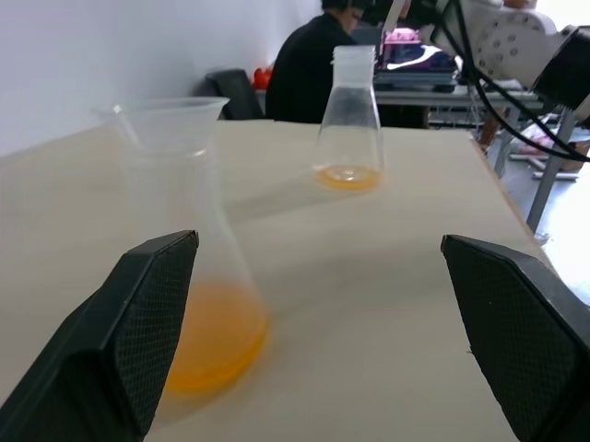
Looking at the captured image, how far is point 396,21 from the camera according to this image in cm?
35.5

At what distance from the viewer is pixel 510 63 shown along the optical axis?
319 millimetres

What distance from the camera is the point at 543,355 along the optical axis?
2.39 inches

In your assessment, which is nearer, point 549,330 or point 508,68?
point 549,330

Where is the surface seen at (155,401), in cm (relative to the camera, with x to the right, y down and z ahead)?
(-2.8, 3.6, 7.1)

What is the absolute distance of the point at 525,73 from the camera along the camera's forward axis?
316 mm

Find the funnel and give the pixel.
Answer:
(171, 112)

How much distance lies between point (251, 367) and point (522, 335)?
0.18m

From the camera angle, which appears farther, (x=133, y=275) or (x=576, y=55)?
(x=576, y=55)

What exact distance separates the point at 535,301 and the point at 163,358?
73 millimetres

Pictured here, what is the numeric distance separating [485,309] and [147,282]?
0.07 meters

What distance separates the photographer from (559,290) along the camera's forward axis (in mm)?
66

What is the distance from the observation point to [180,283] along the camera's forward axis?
0.09 m

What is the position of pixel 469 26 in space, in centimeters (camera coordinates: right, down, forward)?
(15.8, -17.8, 32.5)

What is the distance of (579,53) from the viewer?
29.0cm

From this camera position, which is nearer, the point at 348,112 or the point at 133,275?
the point at 133,275

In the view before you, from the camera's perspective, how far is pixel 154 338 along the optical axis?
0.07 m
